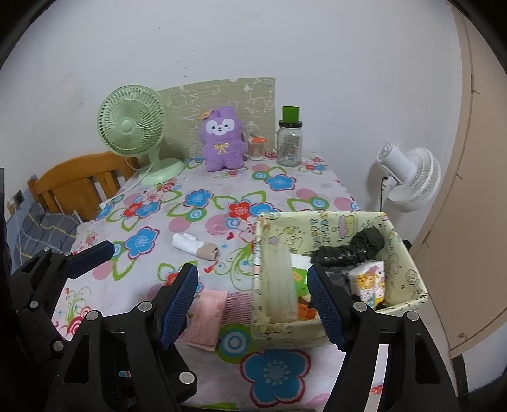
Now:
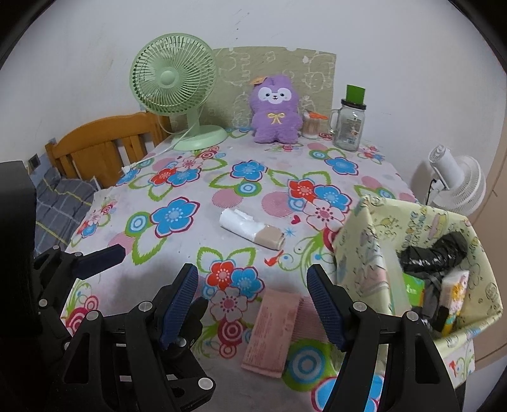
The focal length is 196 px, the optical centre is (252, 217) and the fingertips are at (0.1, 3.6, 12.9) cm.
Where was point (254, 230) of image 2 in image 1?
[196, 247]
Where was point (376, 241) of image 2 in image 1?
[258, 246]
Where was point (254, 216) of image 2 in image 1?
[198, 237]
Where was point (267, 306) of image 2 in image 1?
[203, 301]
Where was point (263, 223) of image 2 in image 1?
[203, 241]
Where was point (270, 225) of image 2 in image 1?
[208, 242]
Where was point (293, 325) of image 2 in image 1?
[221, 313]
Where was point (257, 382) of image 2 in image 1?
[198, 355]
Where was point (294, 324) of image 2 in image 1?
[222, 312]
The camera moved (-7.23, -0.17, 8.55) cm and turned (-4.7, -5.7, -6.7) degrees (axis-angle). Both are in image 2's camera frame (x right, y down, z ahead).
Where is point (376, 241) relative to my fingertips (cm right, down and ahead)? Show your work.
In image 1: (258, 246)
Lens distortion: too large to triangulate
Estimated depth ≈ 12.9 cm
Right of the camera ≈ 9.7 cm
Down from the camera ≈ 1.9 cm
Offset = (right, down, depth) - fingertips = (9.7, 1.9, 12.9) - (0.1, 3.6, 12.9) = (9.6, -1.7, 0.0) cm
Between the fingers? no
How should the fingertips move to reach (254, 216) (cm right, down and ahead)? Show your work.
In image 1: (198, 237)
Lens distortion: too large to triangulate
Estimated depth ≈ 29.8 cm
Right of the camera ≈ 0.4 cm
Down from the camera ≈ 0.0 cm
Offset = (right, down, depth) - fingertips = (0.4, 0.0, 29.8) - (0.1, 3.6, 12.9) = (0.3, -3.6, 16.9) cm
Between the fingers? no
